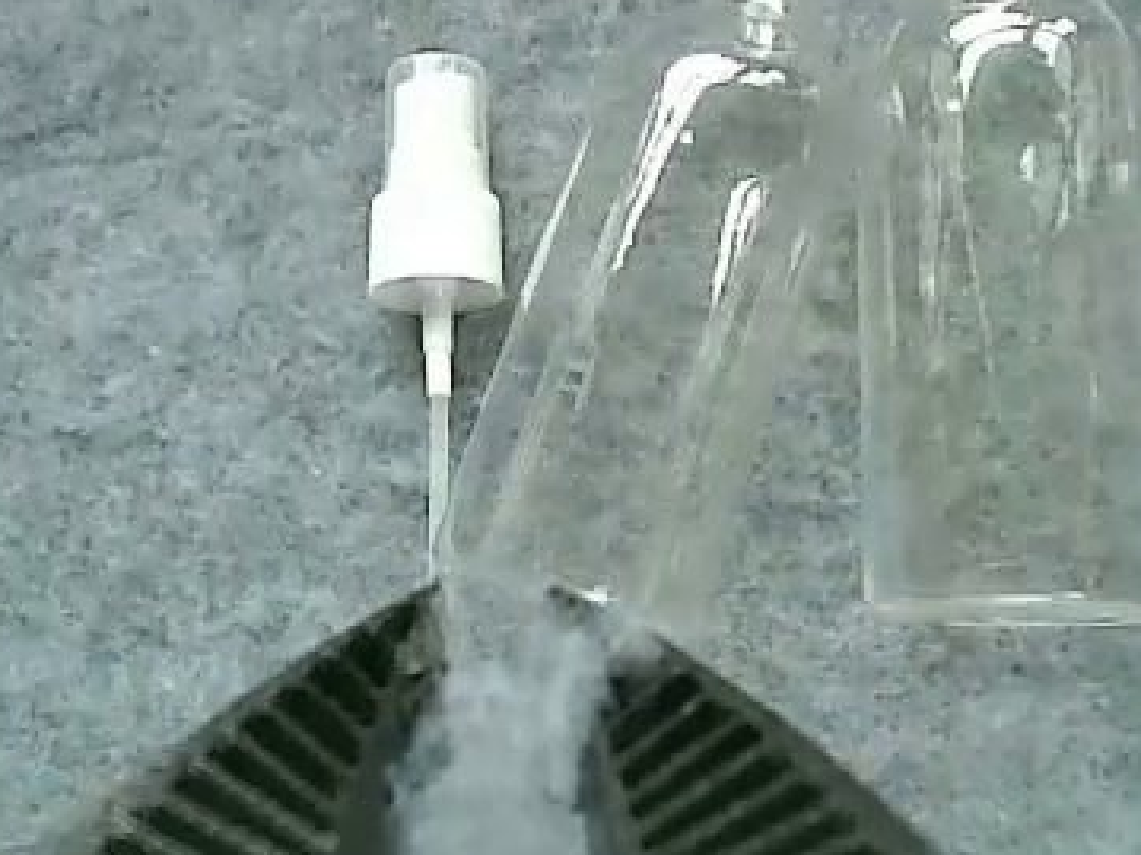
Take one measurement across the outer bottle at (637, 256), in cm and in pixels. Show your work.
True span ≈ 4.4 cm
Endpoints: (549, 229), (795, 305)
Span in pixels = √((795 - 549)² + (305 - 229)²) = 257 px
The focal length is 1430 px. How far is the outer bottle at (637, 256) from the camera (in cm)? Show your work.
Distance from the camera = focal length × true span / span in pixels = 1430 × 4.4 / 257 = 24.5 cm
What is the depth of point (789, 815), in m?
0.095
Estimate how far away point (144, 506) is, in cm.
25.4
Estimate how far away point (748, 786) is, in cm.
9.9
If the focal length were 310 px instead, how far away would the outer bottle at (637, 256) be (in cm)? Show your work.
Distance from the camera = focal length × true span / span in pixels = 310 × 4.4 / 257 = 5.3 cm
